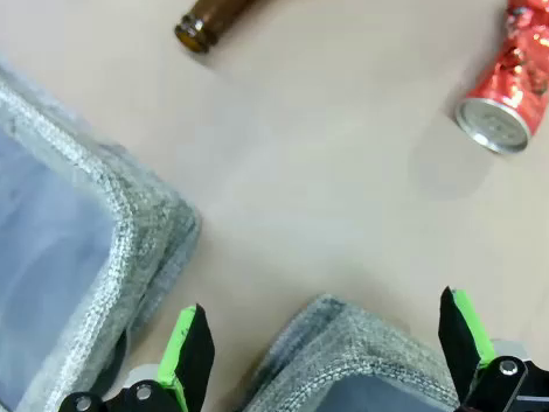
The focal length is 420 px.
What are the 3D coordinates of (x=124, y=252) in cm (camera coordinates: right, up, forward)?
(-5.2, -1.6, 14.1)

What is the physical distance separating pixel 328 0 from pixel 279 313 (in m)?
0.210

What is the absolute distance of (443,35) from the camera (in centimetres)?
27.3

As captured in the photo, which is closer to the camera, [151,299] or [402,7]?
[151,299]

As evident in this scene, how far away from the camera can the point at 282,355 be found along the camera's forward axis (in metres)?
0.241

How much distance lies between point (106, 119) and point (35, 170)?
59mm

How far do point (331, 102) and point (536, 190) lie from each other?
0.526ft

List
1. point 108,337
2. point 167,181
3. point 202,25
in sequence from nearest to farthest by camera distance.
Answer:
point 108,337 < point 202,25 < point 167,181

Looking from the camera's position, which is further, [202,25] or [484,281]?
[484,281]

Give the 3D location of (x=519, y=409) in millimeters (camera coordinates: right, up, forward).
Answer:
(61, -52, 87)

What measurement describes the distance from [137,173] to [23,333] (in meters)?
0.135

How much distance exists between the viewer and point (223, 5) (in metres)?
0.233

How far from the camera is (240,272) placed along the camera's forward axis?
0.251 m

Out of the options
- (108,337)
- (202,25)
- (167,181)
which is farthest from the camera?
(167,181)

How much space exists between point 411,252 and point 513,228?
79 mm

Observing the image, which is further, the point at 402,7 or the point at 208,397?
the point at 402,7

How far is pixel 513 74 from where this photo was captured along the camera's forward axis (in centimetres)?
22.6

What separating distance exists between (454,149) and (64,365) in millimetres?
254

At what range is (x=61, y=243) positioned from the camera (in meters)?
0.247

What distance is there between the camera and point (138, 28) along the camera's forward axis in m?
0.264

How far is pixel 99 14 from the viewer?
0.264m

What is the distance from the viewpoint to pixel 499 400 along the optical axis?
3.21 inches

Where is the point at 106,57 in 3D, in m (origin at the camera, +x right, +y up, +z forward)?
(-0.114, 0.099, 0.261)
